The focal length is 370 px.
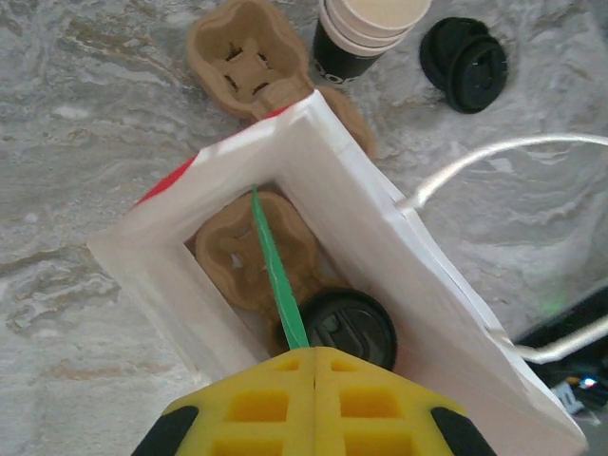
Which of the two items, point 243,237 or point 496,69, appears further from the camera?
point 496,69

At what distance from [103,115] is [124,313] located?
20.7 centimetres

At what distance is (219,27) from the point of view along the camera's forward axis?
35.7 cm

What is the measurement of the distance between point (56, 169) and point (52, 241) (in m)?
0.073

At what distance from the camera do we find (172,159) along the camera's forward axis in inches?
15.68

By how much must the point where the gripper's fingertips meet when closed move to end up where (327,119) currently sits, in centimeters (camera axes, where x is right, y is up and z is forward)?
(0.7, 8.3, 6.9)

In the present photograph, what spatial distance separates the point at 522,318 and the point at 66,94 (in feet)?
1.929

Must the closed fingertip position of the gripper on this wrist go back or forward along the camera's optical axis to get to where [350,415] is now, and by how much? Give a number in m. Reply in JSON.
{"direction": "back", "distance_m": 0.024}

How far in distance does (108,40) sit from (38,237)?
0.714 ft

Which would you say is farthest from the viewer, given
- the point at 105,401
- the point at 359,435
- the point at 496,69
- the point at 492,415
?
the point at 496,69

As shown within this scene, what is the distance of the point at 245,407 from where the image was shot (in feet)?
0.231

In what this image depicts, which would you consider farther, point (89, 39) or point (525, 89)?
point (525, 89)

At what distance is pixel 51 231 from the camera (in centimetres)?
37.1

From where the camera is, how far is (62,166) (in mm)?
377

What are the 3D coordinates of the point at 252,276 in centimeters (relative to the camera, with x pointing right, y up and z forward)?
(-5.9, -5.1, 39.2)

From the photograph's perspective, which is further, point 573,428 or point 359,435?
point 573,428

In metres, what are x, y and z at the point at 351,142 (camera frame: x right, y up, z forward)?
(0.019, 0.038, 0.165)

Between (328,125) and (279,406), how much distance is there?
0.405 feet

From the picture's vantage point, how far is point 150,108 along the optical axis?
15.62 inches

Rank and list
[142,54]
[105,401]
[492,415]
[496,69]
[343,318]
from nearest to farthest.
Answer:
1. [492,415]
2. [343,318]
3. [105,401]
4. [142,54]
5. [496,69]

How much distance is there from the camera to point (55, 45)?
38.1cm

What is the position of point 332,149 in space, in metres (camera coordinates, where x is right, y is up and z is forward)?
(0.011, 0.037, 0.174)

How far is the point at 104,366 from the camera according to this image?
37.4cm

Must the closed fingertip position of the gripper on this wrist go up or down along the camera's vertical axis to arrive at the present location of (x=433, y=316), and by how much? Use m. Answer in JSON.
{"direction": "down", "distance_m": 0.020}

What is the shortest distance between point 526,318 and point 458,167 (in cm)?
41.7

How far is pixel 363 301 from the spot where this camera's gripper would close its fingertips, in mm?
209

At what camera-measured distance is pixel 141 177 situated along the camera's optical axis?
39.1cm
